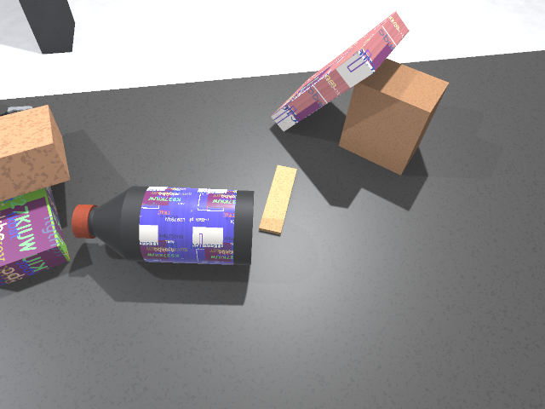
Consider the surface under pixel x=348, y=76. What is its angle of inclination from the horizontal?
90 degrees
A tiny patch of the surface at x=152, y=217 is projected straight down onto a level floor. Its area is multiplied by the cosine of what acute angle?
25 degrees
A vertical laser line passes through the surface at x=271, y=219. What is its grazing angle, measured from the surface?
90 degrees
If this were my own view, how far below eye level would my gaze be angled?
53 degrees
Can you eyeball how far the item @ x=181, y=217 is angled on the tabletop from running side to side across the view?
0 degrees
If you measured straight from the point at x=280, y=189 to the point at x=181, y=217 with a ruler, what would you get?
13 cm
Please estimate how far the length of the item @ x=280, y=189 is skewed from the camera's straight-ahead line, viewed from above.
8 degrees
